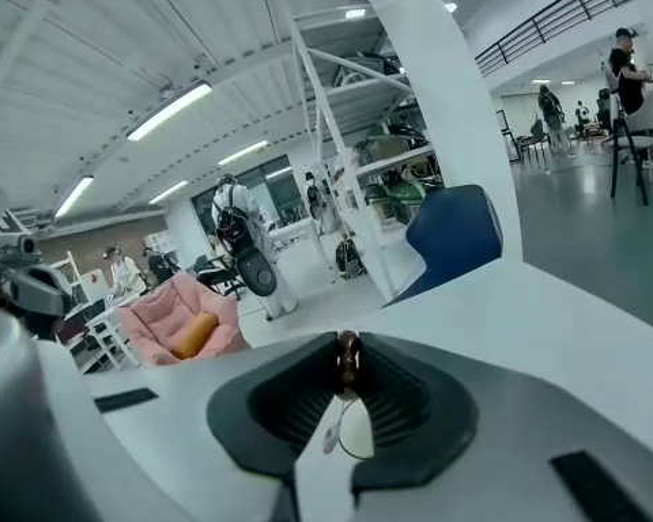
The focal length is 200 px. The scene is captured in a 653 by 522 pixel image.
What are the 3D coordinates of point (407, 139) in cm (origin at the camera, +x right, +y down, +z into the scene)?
(49.4, -75.8, 108.6)

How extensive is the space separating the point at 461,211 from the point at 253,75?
3.197 meters

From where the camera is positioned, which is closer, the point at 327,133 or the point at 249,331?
the point at 327,133

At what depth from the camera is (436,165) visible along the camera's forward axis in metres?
1.105

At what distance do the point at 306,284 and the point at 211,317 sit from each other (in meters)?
1.455

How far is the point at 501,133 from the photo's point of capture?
60.3 cm

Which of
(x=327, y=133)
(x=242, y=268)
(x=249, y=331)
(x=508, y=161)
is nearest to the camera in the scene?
(x=508, y=161)

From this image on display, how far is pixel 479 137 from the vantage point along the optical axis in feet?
2.102

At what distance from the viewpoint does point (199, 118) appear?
269.8 cm

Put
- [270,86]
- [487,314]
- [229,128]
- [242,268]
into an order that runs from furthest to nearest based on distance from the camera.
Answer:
[229,128] > [270,86] > [242,268] > [487,314]

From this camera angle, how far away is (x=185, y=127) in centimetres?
274.1

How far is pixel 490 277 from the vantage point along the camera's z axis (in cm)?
40.8

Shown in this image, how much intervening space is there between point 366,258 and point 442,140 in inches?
60.49

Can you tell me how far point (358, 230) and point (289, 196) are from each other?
3442 millimetres

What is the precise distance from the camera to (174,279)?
1524 millimetres

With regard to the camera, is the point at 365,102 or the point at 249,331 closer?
the point at 365,102

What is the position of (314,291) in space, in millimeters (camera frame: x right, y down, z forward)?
(-137, 357, 2422)

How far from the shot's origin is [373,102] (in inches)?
43.54

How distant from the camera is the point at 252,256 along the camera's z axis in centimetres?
178.4

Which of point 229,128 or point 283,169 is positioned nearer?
point 229,128

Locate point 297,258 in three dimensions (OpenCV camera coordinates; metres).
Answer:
(-0.569, -0.036, 4.023)

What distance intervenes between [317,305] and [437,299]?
5.737 ft

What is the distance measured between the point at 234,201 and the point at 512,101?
24.727ft
